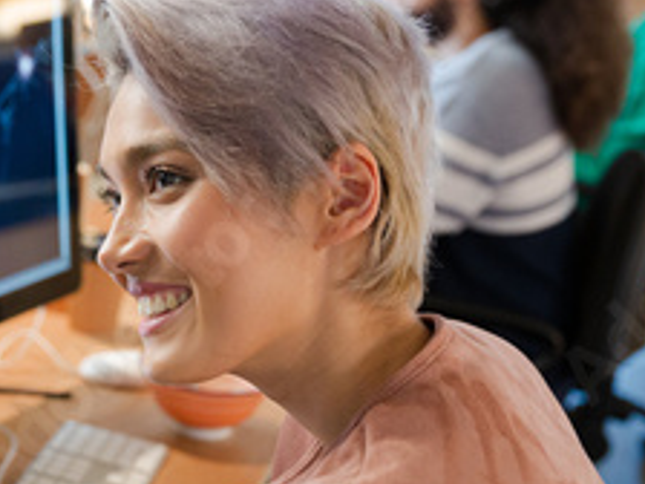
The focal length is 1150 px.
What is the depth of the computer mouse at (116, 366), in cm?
152.6
